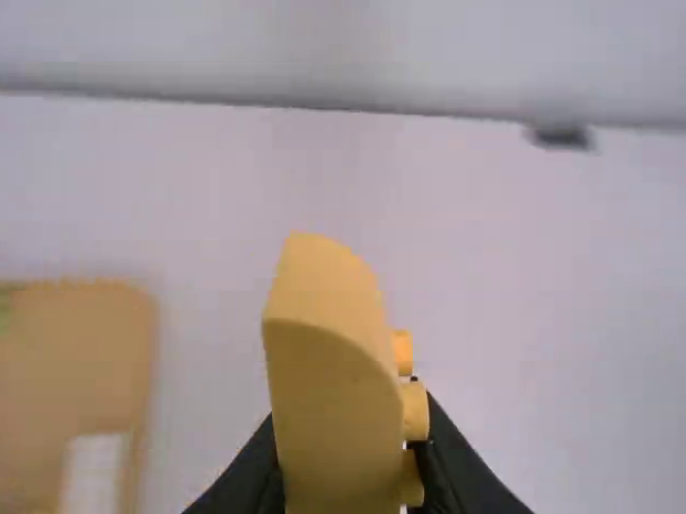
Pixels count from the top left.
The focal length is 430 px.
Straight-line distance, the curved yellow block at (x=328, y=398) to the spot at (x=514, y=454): 30.7 centimeters.
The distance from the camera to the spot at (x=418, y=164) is 39.5 centimeters.
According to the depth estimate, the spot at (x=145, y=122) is 38.2 centimeters from the camera.
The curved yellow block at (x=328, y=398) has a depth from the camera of 6.1 centimeters.
